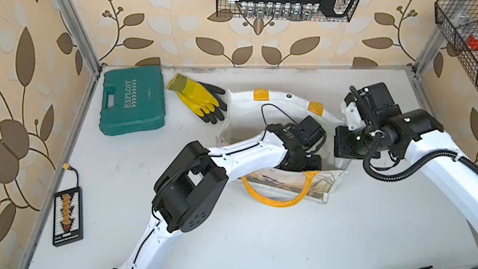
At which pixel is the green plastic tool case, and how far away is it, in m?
(132, 99), 1.075 m
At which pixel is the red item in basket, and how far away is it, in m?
(477, 41), 0.820 m
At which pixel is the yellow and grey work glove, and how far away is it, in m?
(204, 99), 1.109 m
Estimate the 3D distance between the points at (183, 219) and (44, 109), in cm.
65.4
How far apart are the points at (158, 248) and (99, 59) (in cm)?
86.0
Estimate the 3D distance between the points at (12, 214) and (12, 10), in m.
0.50
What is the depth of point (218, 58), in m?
1.23
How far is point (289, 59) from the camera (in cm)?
123.3
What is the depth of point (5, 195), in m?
0.81
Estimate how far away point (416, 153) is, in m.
0.54
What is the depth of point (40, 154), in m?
0.94
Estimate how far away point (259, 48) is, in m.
1.20
